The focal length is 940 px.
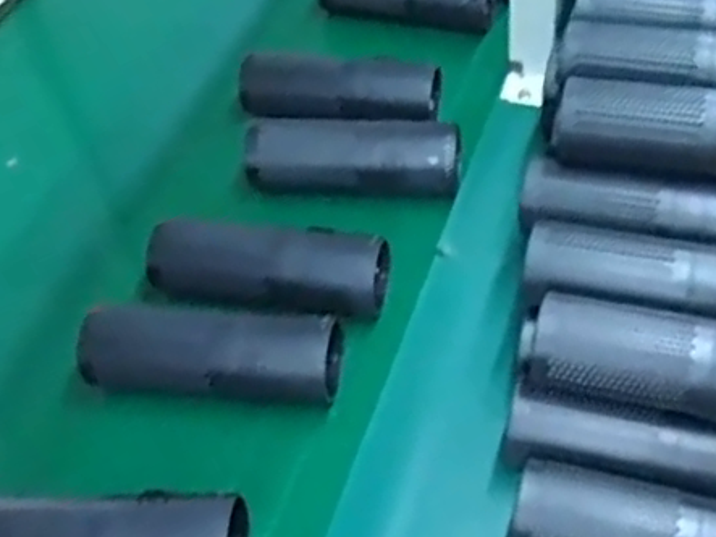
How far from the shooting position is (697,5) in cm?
61.2

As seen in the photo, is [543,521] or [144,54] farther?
[144,54]

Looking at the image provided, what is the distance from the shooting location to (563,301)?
0.531 meters

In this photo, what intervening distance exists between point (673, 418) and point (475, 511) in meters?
0.132

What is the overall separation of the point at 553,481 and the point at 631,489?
0.043 metres

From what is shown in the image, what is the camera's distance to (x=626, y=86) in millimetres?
578

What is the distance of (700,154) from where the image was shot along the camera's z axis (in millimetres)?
543

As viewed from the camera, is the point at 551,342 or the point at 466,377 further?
the point at 466,377

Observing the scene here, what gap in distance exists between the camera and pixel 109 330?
633 mm

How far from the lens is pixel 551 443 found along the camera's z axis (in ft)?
1.760

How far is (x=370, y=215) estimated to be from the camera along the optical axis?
2.446 ft

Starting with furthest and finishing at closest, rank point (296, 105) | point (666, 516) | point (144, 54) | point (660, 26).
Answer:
point (144, 54) → point (296, 105) → point (660, 26) → point (666, 516)

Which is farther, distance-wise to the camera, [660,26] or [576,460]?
[660,26]

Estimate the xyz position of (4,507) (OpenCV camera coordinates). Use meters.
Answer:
(-0.194, 0.132, 0.553)

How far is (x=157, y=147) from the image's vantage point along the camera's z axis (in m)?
1.139

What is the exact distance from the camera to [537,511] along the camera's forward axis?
1.670ft

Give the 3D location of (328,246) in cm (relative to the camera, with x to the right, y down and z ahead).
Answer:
(-1.8, -1.5, 64.1)

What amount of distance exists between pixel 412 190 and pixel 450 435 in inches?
8.23

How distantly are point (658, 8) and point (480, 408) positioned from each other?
0.971 feet

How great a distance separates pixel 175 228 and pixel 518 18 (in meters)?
0.325

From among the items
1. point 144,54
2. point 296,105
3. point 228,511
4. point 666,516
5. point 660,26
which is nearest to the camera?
point 666,516

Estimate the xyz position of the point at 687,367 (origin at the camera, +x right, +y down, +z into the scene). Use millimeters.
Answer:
(178, 54, 492)

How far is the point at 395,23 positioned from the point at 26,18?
0.388 meters
